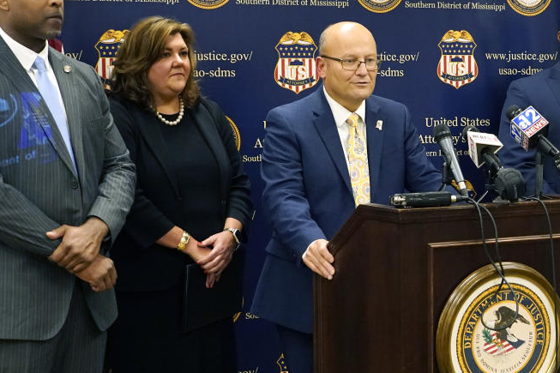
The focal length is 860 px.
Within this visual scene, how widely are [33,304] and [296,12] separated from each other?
175 centimetres

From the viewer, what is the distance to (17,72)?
8.63 feet

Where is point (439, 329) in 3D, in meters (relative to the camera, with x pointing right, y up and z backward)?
(0.38, -0.34, -2.01)

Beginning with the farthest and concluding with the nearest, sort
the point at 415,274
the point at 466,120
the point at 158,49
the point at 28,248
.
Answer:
the point at 466,120
the point at 158,49
the point at 28,248
the point at 415,274

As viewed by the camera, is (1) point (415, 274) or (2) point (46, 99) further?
(2) point (46, 99)

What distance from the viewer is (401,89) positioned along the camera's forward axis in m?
3.80

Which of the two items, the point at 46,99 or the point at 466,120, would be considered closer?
the point at 46,99

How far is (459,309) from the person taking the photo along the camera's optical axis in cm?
201

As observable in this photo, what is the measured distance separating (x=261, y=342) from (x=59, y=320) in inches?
49.2

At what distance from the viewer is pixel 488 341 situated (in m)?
2.04

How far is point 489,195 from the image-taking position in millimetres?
3911

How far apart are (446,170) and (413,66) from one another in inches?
68.2

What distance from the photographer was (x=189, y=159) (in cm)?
315

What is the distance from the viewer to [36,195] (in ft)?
8.46

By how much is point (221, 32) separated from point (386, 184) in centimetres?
118

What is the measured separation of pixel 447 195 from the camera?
2052mm

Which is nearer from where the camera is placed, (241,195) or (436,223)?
(436,223)

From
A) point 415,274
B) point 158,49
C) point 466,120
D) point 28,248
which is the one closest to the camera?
point 415,274

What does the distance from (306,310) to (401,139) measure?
66 cm

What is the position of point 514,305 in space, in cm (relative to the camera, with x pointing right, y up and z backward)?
(57, -29, -207)

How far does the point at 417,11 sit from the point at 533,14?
563mm

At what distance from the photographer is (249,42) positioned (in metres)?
3.62

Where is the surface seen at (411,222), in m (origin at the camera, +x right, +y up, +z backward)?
(0.31, -0.08, -2.00)
